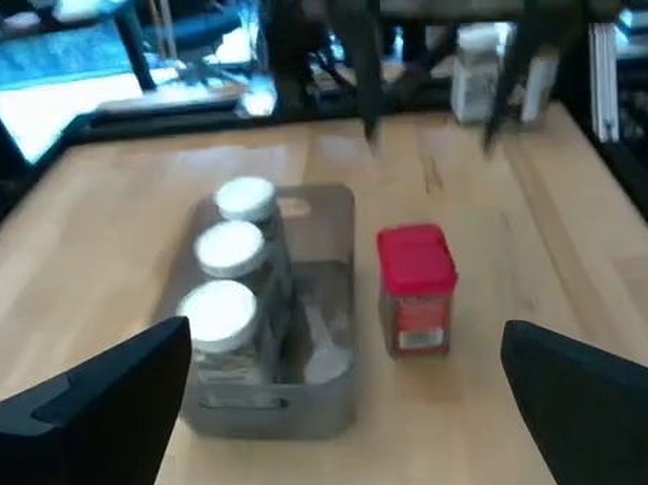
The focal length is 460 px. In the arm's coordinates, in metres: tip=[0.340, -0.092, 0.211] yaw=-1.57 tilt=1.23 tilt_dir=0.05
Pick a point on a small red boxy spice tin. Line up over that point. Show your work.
Small red boxy spice tin: pixel (413, 253)
Spot straight below the gripper: below the image
Error right in the image ≈ 0.055 m
Error up in the image ≈ 0.172 m
Image right, in the arm's axes = (cos(yaw), sin(yaw)) = (cos(-1.57), sin(-1.57)) = (0.001, -1.000)
Image up, in the arm's axes = (-sin(yaw), cos(yaw)) = (1.000, 0.001)
Move = error right × image right + error up × image up = 0.055 × (0.001, -1.000) + 0.172 × (1.000, 0.001) = (0.172, -0.055) m
New position = tip + move = (0.340, -0.092) + (0.172, -0.055) = (0.512, -0.147) m
Length of the move = √(0.172² + (-0.055)²) = 0.181 m
Lined up already (within 0.02 m)? 0.181 ≥ 0.02, so no
